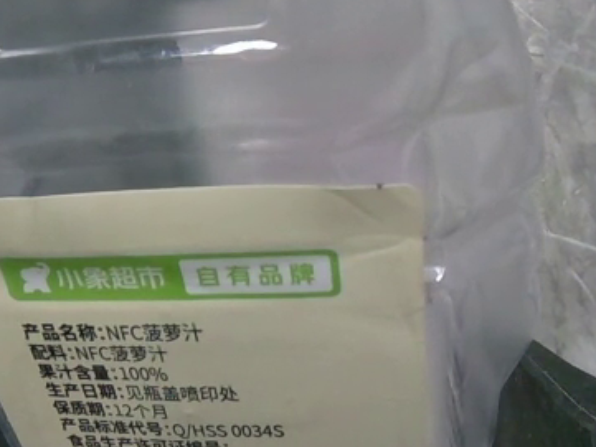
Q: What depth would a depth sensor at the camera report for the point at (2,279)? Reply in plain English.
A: I'd say 66 millimeters.
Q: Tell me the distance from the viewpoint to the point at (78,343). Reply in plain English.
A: Maybe 68 millimeters.
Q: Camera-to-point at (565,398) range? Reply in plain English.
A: Maybe 90 millimeters.
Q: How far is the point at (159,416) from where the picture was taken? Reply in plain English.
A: Roughly 71 millimeters.
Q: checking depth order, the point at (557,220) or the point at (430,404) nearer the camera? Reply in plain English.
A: the point at (430,404)
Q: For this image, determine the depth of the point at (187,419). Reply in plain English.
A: Roughly 71 millimeters.
